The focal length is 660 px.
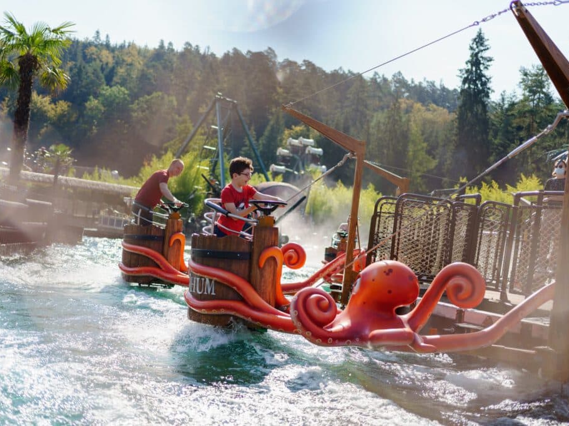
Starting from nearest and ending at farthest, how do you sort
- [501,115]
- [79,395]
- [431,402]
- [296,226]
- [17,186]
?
1. [79,395]
2. [431,402]
3. [17,186]
4. [296,226]
5. [501,115]

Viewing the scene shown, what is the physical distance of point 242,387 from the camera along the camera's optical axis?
5.75 meters

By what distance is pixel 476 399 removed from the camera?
6176 millimetres

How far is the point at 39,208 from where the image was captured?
20.4 m

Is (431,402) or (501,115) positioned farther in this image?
(501,115)

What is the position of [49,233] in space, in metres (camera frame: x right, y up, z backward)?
(-7.35, -0.64, -20.77)

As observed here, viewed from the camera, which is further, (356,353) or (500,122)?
(500,122)

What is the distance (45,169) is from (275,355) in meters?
48.7

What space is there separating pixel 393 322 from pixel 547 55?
2.46 m

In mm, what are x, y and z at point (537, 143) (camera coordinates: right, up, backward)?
(17344, 4796, -45489)

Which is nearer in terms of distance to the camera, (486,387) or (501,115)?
(486,387)

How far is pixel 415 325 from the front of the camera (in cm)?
510

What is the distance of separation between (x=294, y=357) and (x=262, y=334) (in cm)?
60

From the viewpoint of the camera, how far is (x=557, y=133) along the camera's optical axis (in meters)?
40.5

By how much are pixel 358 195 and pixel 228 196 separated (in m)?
2.18

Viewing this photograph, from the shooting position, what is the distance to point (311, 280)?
370 inches

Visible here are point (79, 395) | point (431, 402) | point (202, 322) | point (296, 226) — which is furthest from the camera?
point (296, 226)

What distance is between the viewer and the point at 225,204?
7479mm

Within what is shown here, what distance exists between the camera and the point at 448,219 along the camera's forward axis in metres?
8.47

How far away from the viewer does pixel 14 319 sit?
7.56 metres

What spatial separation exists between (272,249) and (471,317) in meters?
2.25

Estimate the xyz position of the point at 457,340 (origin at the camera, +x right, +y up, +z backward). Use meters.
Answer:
(1.25, -0.92, -4.80)

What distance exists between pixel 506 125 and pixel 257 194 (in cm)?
5817
